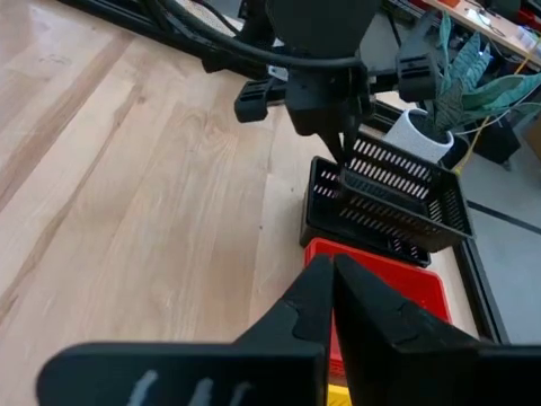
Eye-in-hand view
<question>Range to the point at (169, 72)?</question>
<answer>0.54 metres</answer>
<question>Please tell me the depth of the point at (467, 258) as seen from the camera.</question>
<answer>0.49 metres</answer>
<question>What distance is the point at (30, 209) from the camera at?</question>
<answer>0.34 metres</answer>
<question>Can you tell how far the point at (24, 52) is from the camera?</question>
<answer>0.46 metres</answer>
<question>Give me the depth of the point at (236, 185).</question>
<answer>0.45 metres</answer>
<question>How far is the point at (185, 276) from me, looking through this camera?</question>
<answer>0.35 metres</answer>
